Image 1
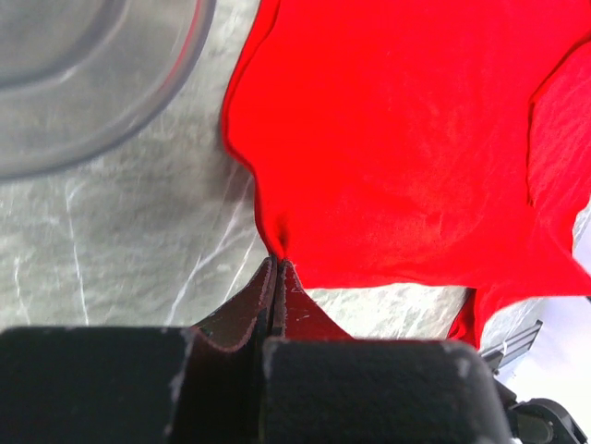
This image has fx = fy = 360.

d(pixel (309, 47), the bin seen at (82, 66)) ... 106 mm.
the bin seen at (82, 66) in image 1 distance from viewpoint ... 136 mm.
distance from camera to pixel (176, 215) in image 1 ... 183 mm.
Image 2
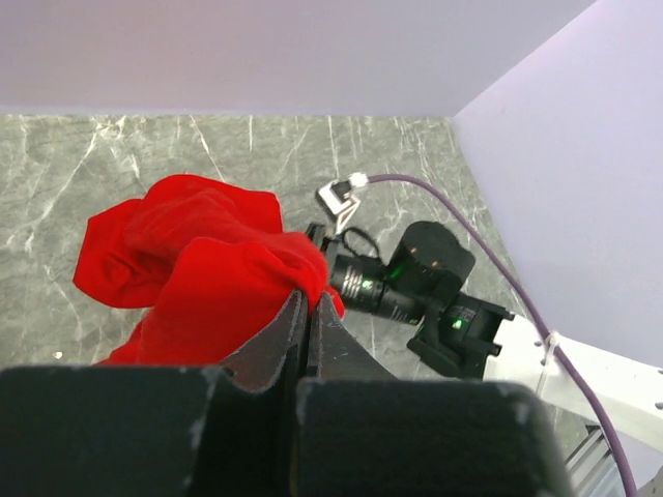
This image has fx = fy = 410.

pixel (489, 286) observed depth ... 771 mm.
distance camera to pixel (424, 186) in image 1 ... 294 mm.
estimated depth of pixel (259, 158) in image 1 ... 193 mm.
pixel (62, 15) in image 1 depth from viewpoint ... 127 mm.
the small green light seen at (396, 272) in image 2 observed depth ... 394 mm.
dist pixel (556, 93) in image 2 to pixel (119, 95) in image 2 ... 721 mm.
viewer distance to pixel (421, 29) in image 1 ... 228 mm.
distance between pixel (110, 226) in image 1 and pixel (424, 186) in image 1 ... 232 mm.
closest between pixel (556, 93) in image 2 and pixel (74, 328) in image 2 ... Pixel (74, 328) in image 2.
